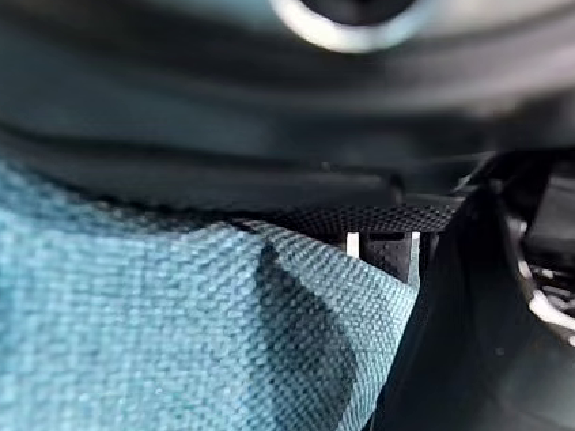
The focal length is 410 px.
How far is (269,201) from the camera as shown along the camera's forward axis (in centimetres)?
6.6

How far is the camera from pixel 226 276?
0.241ft

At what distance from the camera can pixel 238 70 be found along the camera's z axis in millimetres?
48

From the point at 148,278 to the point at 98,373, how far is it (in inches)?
0.62

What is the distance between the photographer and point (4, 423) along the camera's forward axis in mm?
57

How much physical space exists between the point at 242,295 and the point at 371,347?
0.03 metres

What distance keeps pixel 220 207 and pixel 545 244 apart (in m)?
0.05

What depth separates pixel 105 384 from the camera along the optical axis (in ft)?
0.21

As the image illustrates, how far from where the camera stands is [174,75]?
5.0 centimetres

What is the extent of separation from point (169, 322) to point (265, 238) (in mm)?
21

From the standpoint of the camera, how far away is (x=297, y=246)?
76 millimetres

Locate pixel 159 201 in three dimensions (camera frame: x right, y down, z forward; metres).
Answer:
(-0.019, -0.002, 0.068)

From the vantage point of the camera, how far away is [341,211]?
70 millimetres

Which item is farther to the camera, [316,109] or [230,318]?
[230,318]

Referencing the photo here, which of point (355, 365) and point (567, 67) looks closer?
point (567, 67)

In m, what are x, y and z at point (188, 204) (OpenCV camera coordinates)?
(-0.015, -0.001, 0.068)

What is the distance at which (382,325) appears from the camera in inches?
3.45

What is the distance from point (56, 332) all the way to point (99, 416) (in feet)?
0.05

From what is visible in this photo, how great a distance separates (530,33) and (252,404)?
6.7 centimetres

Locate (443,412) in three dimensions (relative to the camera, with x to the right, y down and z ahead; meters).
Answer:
(0.023, 0.030, 0.056)

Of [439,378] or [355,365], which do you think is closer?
[439,378]
